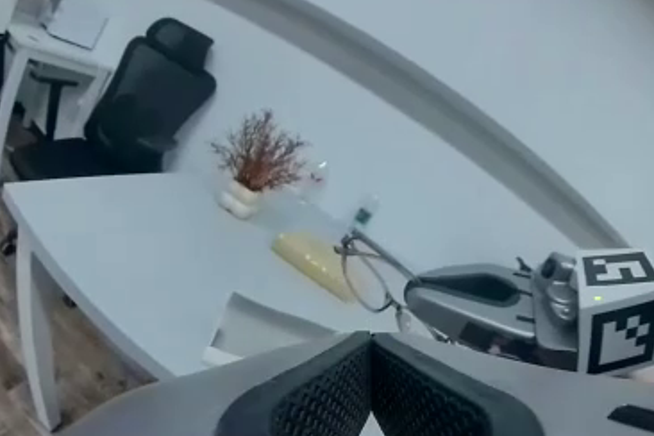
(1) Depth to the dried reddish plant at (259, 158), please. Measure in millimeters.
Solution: ~608 mm.
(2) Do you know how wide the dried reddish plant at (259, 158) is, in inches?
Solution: ~7.9 in.
